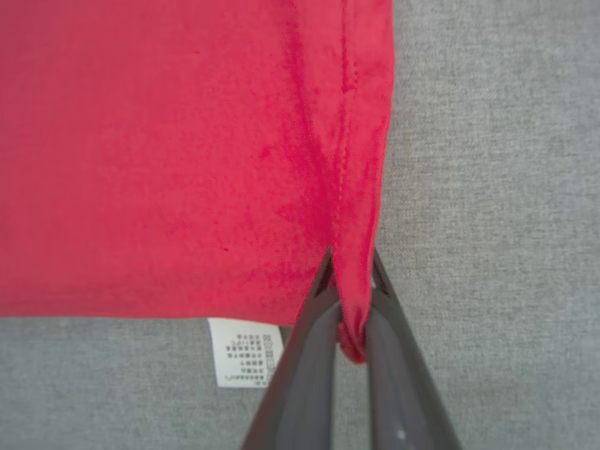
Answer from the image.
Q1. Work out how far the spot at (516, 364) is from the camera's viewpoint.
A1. 9.2 cm

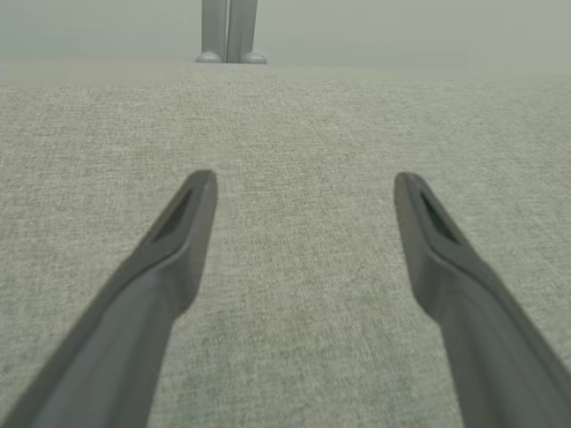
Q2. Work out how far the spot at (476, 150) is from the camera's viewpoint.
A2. 22.8 cm

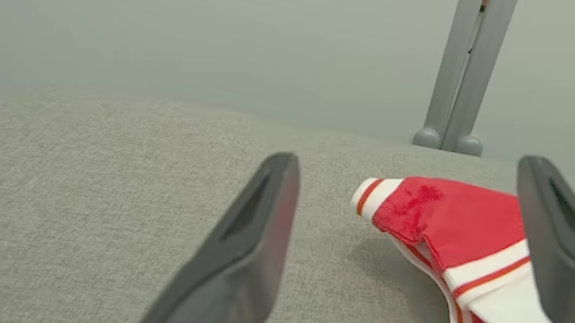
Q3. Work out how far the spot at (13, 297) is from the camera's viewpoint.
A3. 26.1 cm

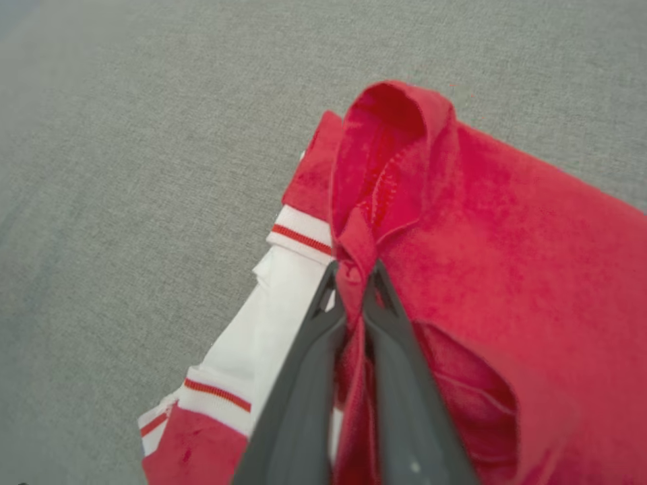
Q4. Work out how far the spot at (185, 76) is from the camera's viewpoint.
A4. 23.8 cm

